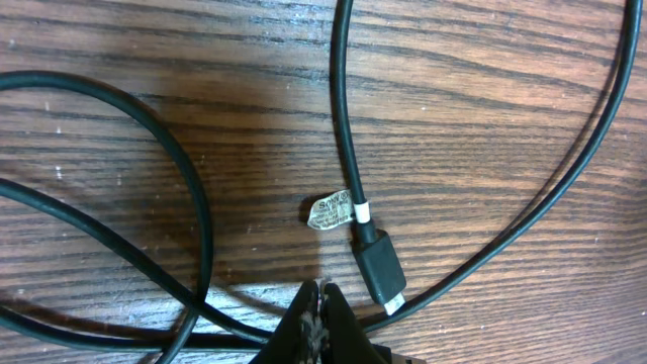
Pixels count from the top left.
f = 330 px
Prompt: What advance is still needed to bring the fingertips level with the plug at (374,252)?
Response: approximately 0.01 metres

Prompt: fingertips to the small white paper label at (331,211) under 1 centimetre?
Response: nope

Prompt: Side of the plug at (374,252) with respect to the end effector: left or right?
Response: right

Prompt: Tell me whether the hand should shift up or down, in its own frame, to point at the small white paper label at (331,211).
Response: up

